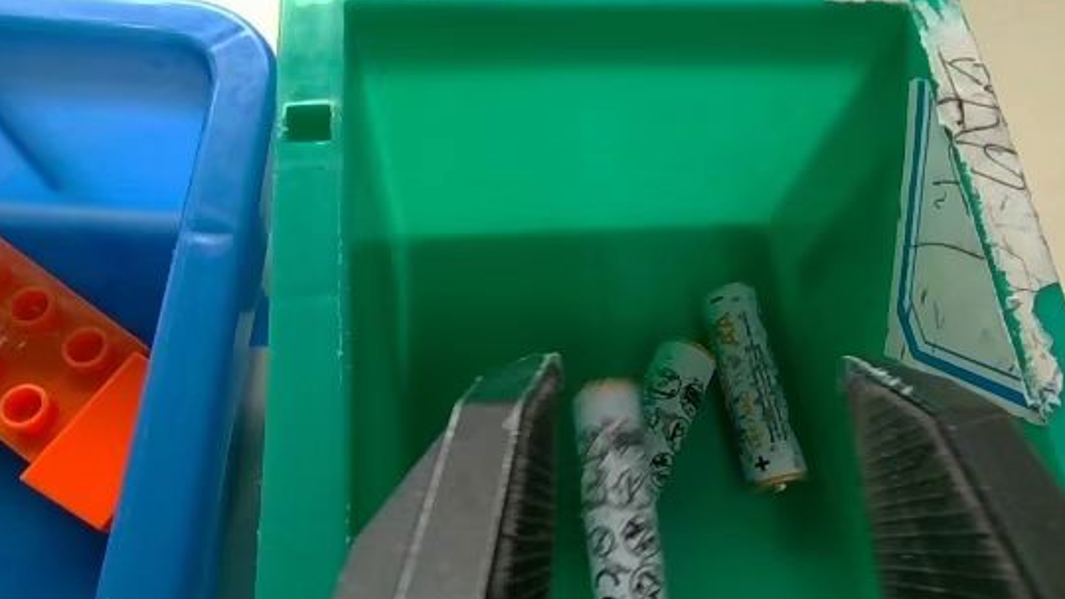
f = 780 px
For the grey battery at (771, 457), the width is 0.5 in.
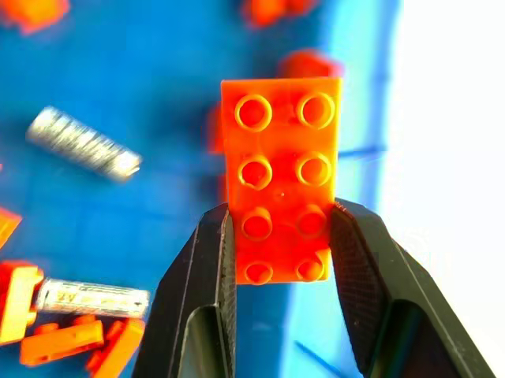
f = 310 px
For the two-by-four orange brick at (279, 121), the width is 1.2 in.
